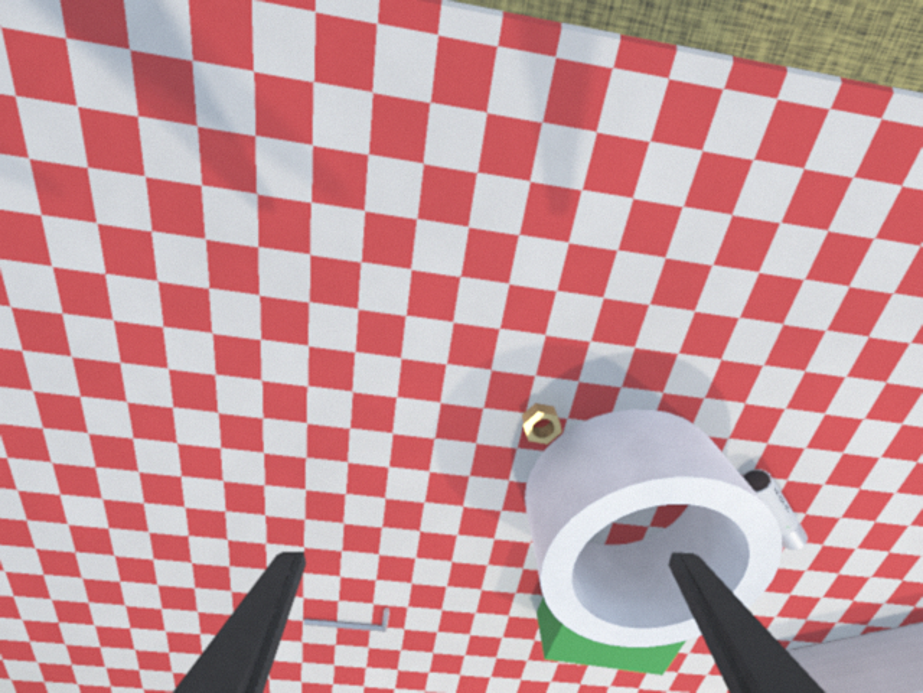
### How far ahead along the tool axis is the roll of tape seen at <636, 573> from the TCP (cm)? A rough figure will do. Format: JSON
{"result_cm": 8}

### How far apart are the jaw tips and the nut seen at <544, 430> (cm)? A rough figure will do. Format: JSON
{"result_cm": 11}

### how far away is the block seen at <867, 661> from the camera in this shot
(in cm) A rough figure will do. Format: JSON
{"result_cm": 28}

